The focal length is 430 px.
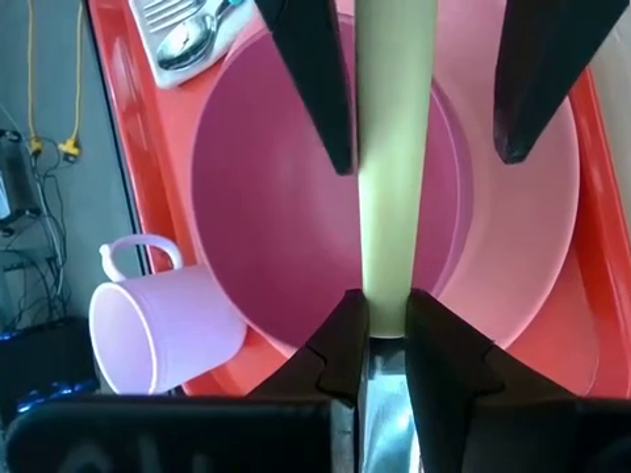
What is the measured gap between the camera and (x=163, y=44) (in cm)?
33.5

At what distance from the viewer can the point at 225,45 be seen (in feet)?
1.028

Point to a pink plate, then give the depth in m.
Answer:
(535, 237), 0.190 m

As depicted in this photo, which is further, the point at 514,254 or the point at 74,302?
the point at 74,302

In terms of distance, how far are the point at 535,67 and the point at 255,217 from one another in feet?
0.608

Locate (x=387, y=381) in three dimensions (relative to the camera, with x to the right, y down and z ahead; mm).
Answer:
(18, 36, 105)

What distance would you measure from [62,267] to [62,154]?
71.8 centimetres

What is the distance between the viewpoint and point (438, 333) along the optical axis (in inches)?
3.13

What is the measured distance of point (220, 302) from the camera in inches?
12.61

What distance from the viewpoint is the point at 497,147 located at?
0.101 meters

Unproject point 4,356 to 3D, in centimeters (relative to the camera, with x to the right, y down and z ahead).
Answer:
(-151.3, 58.7, 209.4)

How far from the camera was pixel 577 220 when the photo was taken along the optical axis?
0.618 feet

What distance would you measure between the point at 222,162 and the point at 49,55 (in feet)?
9.371

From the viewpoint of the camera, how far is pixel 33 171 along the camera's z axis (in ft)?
9.274

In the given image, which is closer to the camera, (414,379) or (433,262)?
(414,379)

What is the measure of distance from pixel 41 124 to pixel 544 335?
10.248 feet

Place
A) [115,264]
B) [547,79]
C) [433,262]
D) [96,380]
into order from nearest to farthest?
1. [547,79]
2. [433,262]
3. [115,264]
4. [96,380]

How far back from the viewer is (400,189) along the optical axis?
97 millimetres

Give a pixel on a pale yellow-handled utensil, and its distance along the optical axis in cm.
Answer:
(393, 157), 9.5 cm
